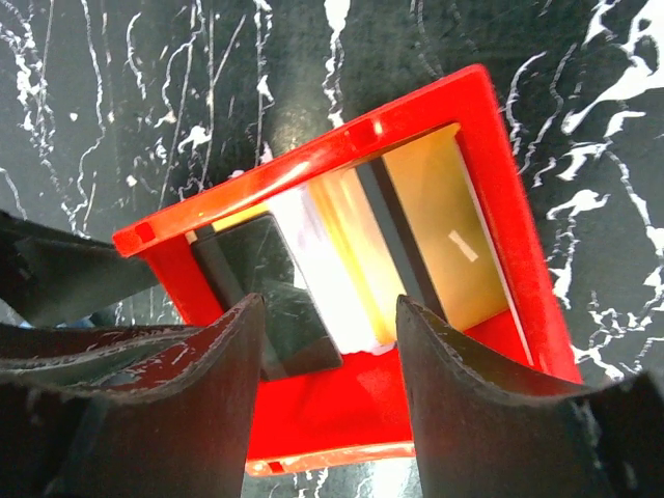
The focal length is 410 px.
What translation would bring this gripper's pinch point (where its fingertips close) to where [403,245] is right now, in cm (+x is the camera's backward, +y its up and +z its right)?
(-2.3, 2.3, 3.0)

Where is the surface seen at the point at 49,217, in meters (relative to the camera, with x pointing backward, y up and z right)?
(-0.267, 0.024, -0.191)

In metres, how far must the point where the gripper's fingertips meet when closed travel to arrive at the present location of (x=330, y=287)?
0.044

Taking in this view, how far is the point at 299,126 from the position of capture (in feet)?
0.650

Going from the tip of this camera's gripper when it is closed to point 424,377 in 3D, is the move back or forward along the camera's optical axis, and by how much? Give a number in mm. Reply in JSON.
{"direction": "back", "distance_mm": 46}

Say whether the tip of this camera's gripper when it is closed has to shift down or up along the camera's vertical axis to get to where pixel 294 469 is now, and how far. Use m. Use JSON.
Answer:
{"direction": "down", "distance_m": 0.072}

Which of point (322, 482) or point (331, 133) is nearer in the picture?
point (331, 133)

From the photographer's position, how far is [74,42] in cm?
21.7

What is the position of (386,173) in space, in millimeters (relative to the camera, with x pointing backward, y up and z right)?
(-161, 32, 20)

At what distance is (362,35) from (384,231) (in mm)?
87

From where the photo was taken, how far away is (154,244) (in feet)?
0.490

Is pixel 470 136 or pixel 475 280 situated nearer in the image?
pixel 470 136

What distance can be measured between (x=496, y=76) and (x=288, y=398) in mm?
176

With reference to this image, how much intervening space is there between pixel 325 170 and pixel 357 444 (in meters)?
0.106

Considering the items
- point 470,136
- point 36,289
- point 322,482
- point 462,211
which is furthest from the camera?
point 322,482

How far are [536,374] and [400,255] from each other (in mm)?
101

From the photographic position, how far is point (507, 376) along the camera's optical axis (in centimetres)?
7.5

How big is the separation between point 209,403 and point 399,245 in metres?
0.110

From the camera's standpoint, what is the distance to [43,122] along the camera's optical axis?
0.242 metres

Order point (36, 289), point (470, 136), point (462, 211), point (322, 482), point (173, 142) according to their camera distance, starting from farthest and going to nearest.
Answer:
point (322, 482), point (173, 142), point (36, 289), point (462, 211), point (470, 136)

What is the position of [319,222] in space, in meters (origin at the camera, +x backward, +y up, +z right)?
(-0.179, 0.014, -0.008)

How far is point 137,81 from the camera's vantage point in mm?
214

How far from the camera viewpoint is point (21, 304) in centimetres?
19.6

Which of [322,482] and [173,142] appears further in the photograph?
[322,482]

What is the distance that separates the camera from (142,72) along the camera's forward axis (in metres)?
0.212

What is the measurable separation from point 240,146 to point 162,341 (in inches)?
4.09

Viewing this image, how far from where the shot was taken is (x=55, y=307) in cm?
20.6
